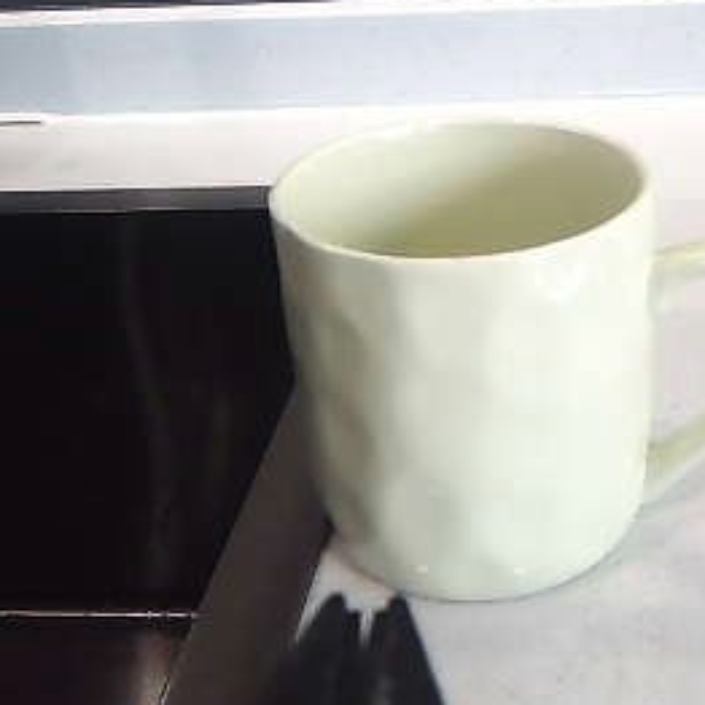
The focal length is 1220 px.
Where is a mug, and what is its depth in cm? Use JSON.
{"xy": [480, 283], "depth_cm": 24.2}
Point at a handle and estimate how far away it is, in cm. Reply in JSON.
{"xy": [695, 259], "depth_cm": 27.1}
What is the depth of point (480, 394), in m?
0.253
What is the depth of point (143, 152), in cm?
58.6
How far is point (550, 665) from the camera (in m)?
0.266
